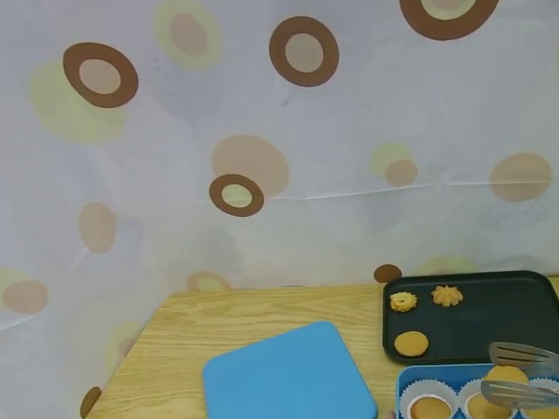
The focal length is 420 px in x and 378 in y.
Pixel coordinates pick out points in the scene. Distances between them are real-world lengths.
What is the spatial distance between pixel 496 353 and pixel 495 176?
0.25m

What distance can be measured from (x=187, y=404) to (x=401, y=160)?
43.0 cm

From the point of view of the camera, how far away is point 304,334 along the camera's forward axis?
22.52 inches

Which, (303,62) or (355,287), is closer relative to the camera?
(303,62)

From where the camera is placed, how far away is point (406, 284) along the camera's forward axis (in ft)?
2.00

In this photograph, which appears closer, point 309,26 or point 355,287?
point 309,26

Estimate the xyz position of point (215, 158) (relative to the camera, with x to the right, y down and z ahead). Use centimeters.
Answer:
(-7.9, -7.1, 58.2)

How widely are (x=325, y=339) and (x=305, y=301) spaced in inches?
3.97

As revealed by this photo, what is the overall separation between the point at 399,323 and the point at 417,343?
4.9 centimetres

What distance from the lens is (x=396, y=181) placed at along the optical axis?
0.54 metres

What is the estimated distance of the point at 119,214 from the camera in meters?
0.66

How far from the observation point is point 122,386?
589 mm

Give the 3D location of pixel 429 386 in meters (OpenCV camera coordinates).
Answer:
(0.163, 0.217, 0.432)

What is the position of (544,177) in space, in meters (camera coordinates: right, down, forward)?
(0.329, -0.048, 0.487)

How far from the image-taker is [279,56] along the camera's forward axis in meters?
0.48

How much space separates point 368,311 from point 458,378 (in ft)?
0.60

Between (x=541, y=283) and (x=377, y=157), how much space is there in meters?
0.31

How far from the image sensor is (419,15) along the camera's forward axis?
1.402ft

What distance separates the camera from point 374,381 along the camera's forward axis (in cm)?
47.7

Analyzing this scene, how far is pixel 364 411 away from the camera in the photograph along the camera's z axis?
0.45 meters
